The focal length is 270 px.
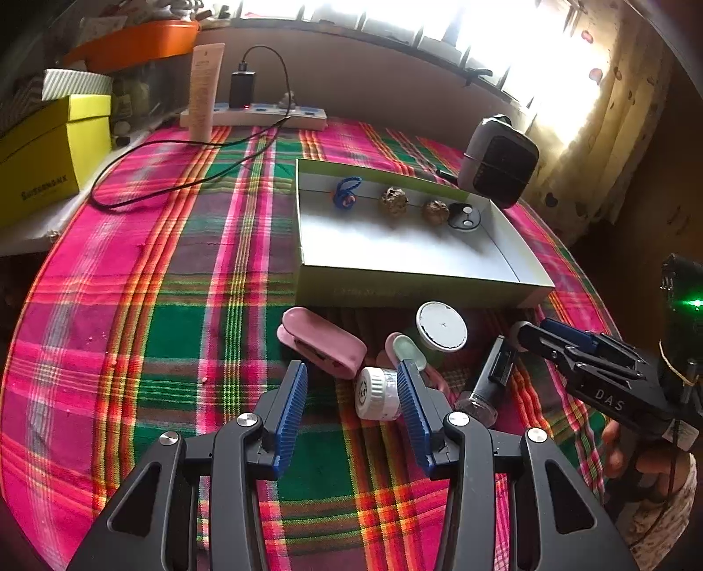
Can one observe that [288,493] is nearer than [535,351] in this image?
Yes

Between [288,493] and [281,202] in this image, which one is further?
[281,202]

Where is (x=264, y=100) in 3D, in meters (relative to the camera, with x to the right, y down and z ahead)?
(-0.193, -0.441, 0.462)

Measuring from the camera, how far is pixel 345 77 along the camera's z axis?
1.495 feet

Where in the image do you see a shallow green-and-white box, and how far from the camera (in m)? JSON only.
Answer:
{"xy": [509, 259], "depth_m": 0.270}

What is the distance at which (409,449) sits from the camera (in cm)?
12.9

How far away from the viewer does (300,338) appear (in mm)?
131

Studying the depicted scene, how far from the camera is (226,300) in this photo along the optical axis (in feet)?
0.518

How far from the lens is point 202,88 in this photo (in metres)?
0.222

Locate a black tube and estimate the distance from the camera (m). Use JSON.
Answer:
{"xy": [494, 374], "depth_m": 0.147}

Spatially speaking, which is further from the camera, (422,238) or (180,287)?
(422,238)

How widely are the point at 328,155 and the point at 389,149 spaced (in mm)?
142

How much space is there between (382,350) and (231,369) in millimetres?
88

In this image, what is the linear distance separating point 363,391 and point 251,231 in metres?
0.148

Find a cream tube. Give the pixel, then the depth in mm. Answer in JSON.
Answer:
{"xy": [204, 92], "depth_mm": 228}

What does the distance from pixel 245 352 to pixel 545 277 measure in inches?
10.71

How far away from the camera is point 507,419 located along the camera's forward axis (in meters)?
0.153

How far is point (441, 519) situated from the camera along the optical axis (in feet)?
0.344

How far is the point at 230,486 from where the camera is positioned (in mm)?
49

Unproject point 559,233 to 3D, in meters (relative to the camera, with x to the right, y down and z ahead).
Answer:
(0.746, -0.232, 0.738)

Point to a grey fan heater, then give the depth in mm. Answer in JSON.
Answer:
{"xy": [498, 160], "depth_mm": 311}

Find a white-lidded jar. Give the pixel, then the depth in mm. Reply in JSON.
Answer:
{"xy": [441, 327], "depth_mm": 148}

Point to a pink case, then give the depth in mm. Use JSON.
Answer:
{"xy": [323, 341], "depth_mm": 134}
